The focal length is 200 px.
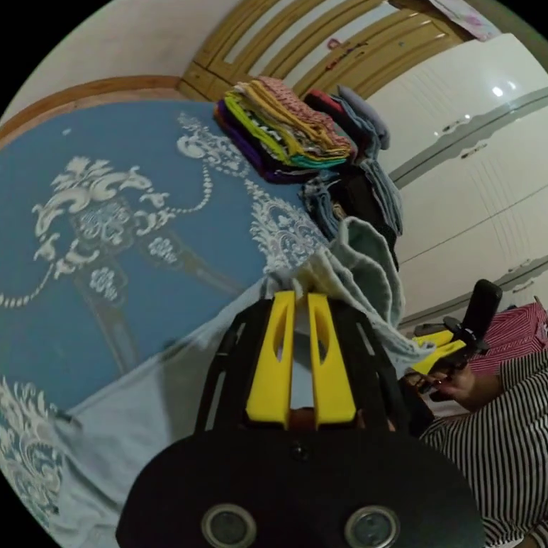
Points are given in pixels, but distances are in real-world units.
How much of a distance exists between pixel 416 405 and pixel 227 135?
1.129 metres

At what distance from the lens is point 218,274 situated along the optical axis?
41.2cm

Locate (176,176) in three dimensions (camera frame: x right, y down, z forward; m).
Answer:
(-0.258, -0.259, 0.468)

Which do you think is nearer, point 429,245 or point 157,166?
point 157,166

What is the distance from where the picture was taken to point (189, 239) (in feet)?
1.349

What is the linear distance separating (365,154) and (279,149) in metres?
0.838

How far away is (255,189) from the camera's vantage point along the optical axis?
628 mm

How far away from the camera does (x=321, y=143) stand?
577 mm

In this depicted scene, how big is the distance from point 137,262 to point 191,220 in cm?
16.0

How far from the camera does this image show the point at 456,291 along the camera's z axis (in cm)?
136.4

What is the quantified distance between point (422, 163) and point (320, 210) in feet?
3.741

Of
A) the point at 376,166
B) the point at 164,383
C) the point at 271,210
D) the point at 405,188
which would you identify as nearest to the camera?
the point at 164,383

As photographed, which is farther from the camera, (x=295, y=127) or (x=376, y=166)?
(x=376, y=166)

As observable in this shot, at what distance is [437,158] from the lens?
99.3cm

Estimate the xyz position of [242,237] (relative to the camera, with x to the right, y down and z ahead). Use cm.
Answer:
(-7.9, -9.1, 49.9)

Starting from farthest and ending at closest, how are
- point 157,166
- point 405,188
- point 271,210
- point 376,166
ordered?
point 405,188 > point 376,166 > point 271,210 > point 157,166

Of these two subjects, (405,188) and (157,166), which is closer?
(157,166)

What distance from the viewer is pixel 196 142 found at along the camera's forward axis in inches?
22.60

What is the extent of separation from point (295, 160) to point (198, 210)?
36.3cm

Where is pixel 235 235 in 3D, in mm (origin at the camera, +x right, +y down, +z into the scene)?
(-96, -94, 487)

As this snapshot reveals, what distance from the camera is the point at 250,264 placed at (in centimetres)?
47.4

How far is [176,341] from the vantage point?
302mm

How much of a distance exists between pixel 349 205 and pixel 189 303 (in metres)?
0.587
